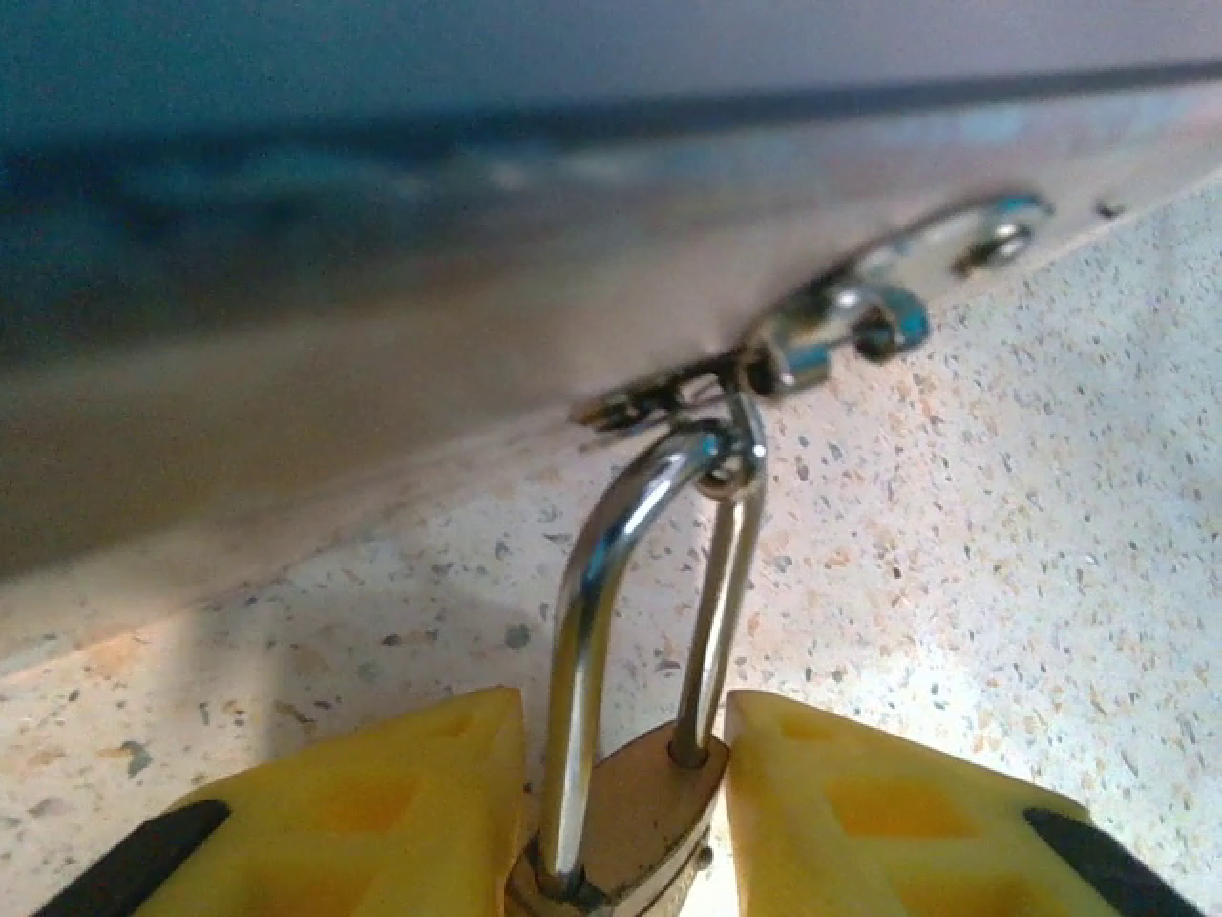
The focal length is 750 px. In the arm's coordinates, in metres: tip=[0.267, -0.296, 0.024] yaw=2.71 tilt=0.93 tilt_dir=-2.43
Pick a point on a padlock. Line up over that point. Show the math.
Padlock: at (619, 830)
Spot straight below the gripper: (576, 729)
Offset right in the image ≈ 0.000 m
Offset up in the image ≈ -0.011 m
Image right, in the arm's axes = (cos(yaw), sin(yaw)) = (cos(2.71), sin(2.71)) = (-0.908, 0.418)
Image up, in the arm's axes = (-sin(yaw), cos(yaw)) = (-0.418, -0.908)
Move = offset right * image right + offset up * image up = 0.000 * (-0.908, 0.418) + (-0.011) * (-0.418, -0.908) = (0.005, 0.010) m
New position = tip + move = (0.267, -0.296) + (0.005, 0.010) = (0.272, -0.286) m
Length of the move = sqrt(0.005^2 + 0.010^2) = 0.011 m
Lined up to begin with (within 0.02 m)? 0.011 < 0.02, so yes
